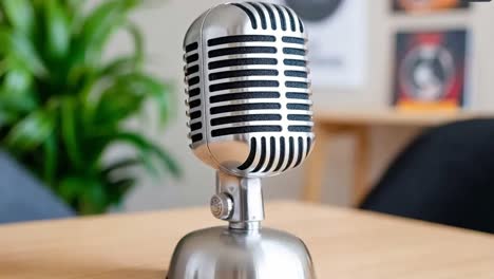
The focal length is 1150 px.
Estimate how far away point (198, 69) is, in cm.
89.0
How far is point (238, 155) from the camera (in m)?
0.888
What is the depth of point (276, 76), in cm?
88.3
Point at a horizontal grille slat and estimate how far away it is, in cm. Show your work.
Pixel: (241, 62)
Edge pixels: (208, 64), (277, 60)
Apparent span = √((277 - 208)² + (64 - 60)²) = 69 px
Physical span ≈ 5.2 cm
Distance = focal length · physical span / apparent span = 1150 · 5.2 / 69 = 86.7 cm
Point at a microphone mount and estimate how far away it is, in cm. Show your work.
Pixel: (238, 201)
Edge pixels: (216, 171), (258, 228)
Apparent span = √((258 - 216)² + (228 - 171)²) = 71 px
Physical span ≈ 5.6 cm
Distance = focal length · physical span / apparent span = 1150 · 5.6 / 71 = 90.7 cm
